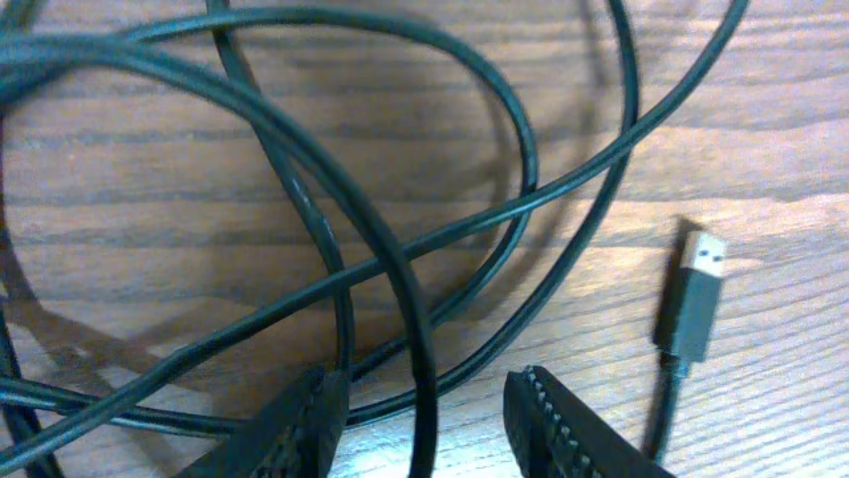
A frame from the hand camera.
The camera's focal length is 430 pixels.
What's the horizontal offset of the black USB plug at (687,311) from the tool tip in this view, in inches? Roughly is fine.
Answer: Right: 3in.
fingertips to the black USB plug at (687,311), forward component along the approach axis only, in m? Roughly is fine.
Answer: 0.04m.
